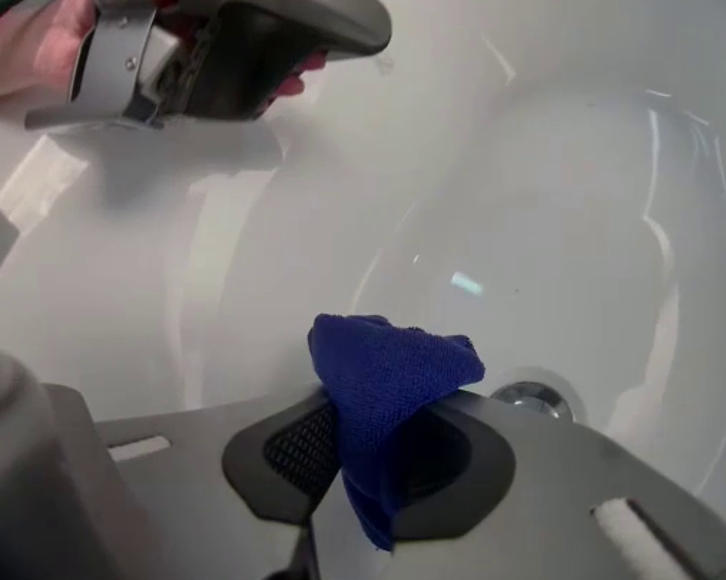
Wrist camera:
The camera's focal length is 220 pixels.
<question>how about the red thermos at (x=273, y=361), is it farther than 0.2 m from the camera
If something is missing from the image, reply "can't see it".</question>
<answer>can't see it</answer>
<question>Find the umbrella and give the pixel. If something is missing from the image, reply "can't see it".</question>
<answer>can't see it</answer>
<question>Where in the image do you see the cloth, and how far from the camera (in metres)? If something is missing from the image, reply "can't see it".</question>
<answer>(x=385, y=383), 0.080 m</answer>
<question>Quick one: depth of the point at (x=447, y=433)? (Unit: metres) Tell me briefly.</question>
<answer>Depth: 0.064 m.</answer>
